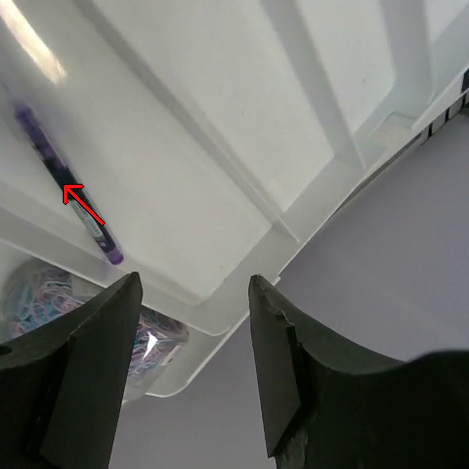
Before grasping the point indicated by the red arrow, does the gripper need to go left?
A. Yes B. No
A.
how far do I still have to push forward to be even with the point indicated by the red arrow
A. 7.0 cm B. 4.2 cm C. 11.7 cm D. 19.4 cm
A.
